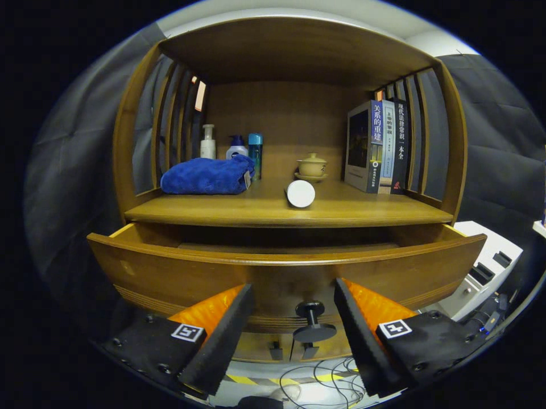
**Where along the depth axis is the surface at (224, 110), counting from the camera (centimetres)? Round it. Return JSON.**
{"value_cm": 51}

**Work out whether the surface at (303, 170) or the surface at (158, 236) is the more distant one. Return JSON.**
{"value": "surface at (303, 170)"}

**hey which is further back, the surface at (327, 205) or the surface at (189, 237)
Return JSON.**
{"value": "surface at (189, 237)"}

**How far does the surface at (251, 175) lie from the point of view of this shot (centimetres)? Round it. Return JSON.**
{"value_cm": 44}

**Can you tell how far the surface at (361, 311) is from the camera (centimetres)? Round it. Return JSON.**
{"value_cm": 8}

